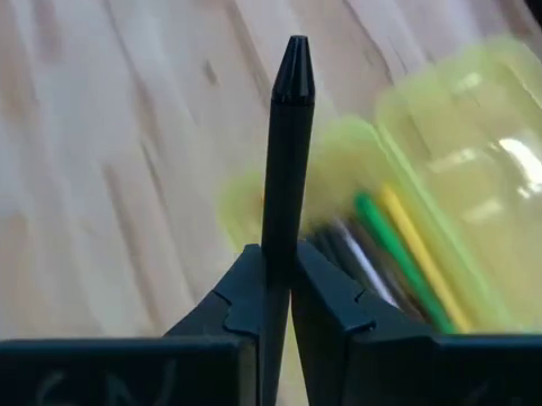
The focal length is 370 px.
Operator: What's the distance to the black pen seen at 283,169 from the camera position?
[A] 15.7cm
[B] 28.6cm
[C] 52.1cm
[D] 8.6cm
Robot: [D]
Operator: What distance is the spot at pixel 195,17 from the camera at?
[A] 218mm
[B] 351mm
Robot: [B]
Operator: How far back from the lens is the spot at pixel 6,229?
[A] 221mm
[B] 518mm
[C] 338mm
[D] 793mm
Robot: [C]
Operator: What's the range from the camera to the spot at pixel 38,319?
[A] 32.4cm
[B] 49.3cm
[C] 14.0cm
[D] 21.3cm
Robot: [A]
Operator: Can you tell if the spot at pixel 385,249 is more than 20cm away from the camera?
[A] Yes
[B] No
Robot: [A]
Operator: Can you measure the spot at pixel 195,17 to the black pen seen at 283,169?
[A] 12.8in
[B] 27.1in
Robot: [A]
